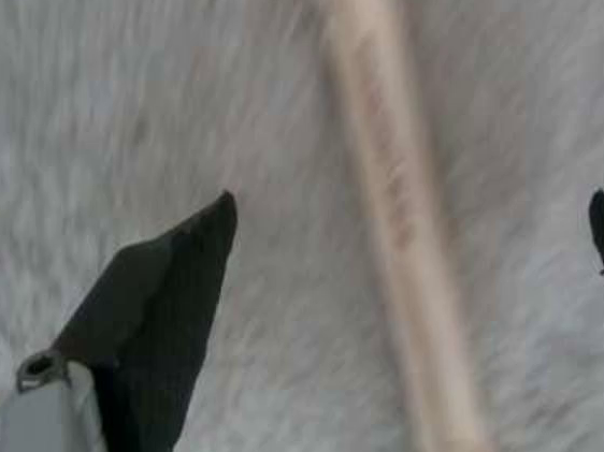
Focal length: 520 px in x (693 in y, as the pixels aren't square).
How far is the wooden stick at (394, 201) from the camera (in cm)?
12.8
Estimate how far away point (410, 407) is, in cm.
14.3
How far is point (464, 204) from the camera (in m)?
0.133
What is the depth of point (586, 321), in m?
0.147
